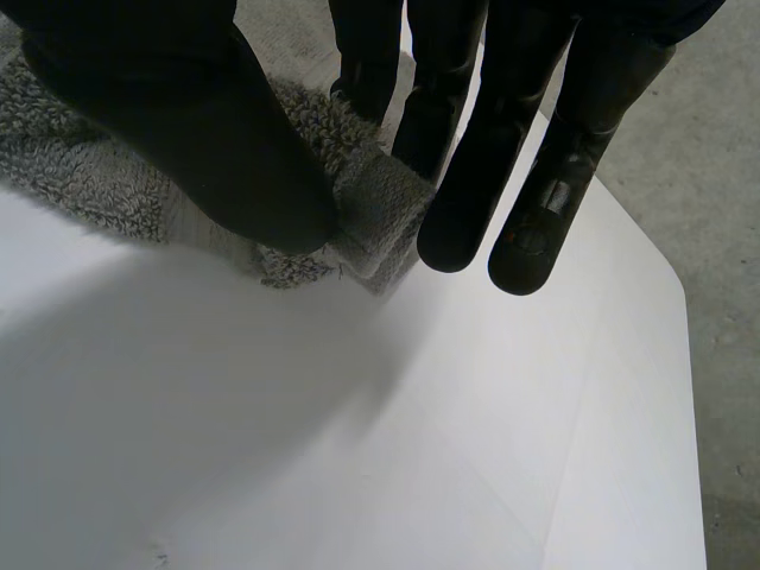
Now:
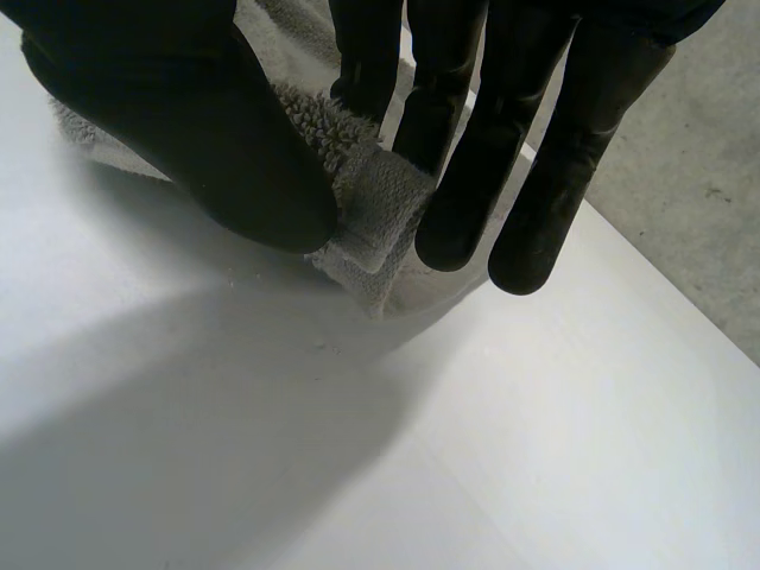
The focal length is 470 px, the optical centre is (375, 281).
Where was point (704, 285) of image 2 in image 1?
[627, 180]
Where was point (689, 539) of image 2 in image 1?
[550, 369]
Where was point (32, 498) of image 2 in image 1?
out of view
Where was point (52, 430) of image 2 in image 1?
out of view
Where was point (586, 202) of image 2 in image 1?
hidden
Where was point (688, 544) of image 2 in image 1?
[548, 372]
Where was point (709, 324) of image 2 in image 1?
[626, 217]
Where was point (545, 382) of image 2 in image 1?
hidden
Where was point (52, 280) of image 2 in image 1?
out of view
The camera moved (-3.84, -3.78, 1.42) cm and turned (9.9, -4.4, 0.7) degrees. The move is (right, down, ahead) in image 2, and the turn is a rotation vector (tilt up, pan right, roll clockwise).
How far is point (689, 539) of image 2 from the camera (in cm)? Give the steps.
Match in image 1: (550, 369)
Lens distortion: small
With the camera's turn undone = (550, 369) rotated by (-9.9, 4.4, -0.7) degrees = (604, 459)
Parallax in x = 604 - 689 = -85 px
Pixels from centre = 604 - 375 = 229 px
Depth = (focal length · move right - pixels from centre · move ahead) / parallax = (470 · (-3.84) - 229 · 1.42) / (-85) = (-1804.8 - 325.18) / (-85) = -2129.98 / (-85) = 25.1 cm
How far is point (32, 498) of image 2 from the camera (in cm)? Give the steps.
Match in image 1: out of view, so can't triangulate
Estimated depth ≈ 10.8 cm
